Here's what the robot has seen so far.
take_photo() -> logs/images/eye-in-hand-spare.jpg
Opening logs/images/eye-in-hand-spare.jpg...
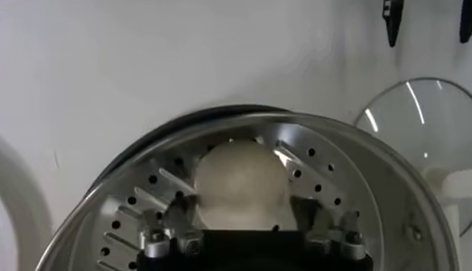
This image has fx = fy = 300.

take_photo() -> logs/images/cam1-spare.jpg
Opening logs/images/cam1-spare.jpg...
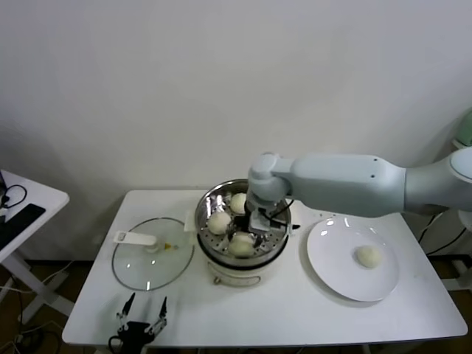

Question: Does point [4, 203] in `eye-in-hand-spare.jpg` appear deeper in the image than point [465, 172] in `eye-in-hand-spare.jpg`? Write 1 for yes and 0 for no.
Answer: 0

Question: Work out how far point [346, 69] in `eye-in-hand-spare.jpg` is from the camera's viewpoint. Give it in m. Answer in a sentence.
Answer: Point [346, 69] in `eye-in-hand-spare.jpg` is at a depth of 0.42 m.

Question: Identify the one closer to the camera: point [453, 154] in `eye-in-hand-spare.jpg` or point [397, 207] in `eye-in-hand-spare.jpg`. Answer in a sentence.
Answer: For point [453, 154] in `eye-in-hand-spare.jpg` versus point [397, 207] in `eye-in-hand-spare.jpg`, closer to the camera is point [397, 207] in `eye-in-hand-spare.jpg`.

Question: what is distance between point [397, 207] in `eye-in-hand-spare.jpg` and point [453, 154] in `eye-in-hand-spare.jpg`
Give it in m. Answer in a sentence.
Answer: From point [397, 207] in `eye-in-hand-spare.jpg` to point [453, 154] in `eye-in-hand-spare.jpg` it is 0.32 m.

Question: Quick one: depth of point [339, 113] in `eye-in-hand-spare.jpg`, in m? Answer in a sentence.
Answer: In camera coordinates, point [339, 113] in `eye-in-hand-spare.jpg` has a depth of 0.42 m.

